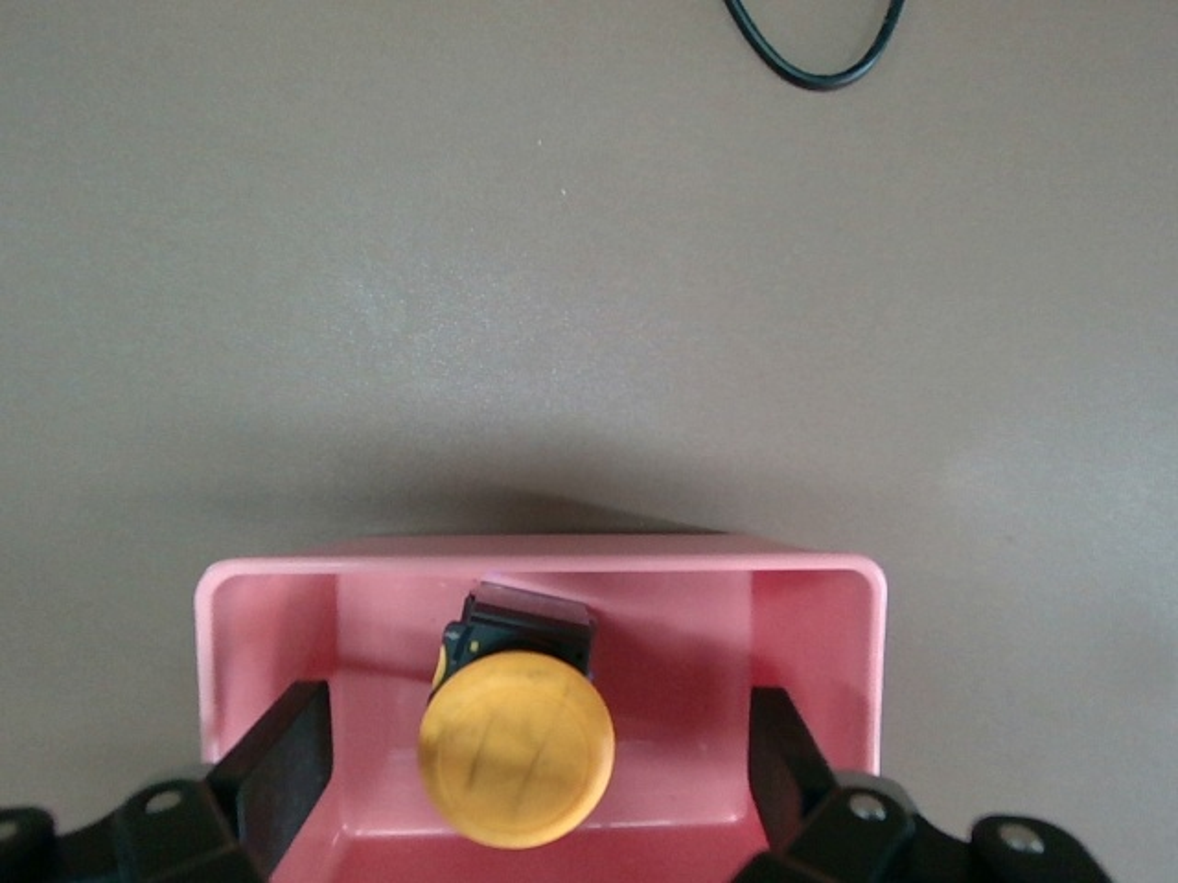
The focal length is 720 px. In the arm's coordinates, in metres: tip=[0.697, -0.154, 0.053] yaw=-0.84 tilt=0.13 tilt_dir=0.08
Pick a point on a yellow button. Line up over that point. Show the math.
Yellow button: at (518, 745)
Spot straight below the gripper: (546, 703)
Gap right in the image ≈ -0.006 m
Gap up in the image ≈ 0.002 m
Image right, in the arm's axes = (cos(yaw), sin(yaw)) = (cos(-0.84), sin(-0.84)) = (0.667, -0.745)
Image up, in the arm's axes = (-sin(yaw), cos(yaw)) = (0.745, 0.667)
Move = gap right · image right + gap up · image up = -0.006 · (0.667, -0.745) + 0.002 · (0.745, 0.667) = (-0.003, 0.006) m
New position = tip + move = (0.697, -0.154) + (-0.003, 0.006) = (0.694, -0.148) m
Length of the move = √((-0.003)² + 0.006²) = 0.007 m
Lined up to begin with (within 0.02 m)? 0.007 < 0.02, so yes
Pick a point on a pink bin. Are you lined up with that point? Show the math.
Pink bin: at (536, 554)
Spot straight below the gripper: (546, 703)
Gap right in the image ≈ -0.002 m
Gap up in the image ≈ 0.032 m
Image right, in the arm's axes = (cos(yaw), sin(yaw)) = (cos(-0.84), sin(-0.84)) = (0.667, -0.745)
Image up, in the arm's axes = (-sin(yaw), cos(yaw)) = (0.745, 0.667)
Move = gap right · image right + gap up · image up = -0.002 · (0.667, -0.745) + 0.032 · (0.745, 0.667) = (0.023, 0.023) m
New position = tip + move = (0.697, -0.154) + (0.023, 0.023) = (0.720, -0.131) m
Length of the move = √(0.023² + 0.023²) = 0.033 m
Lined up (within 0.02 m)? 0.033 ≥ 0.02, so no
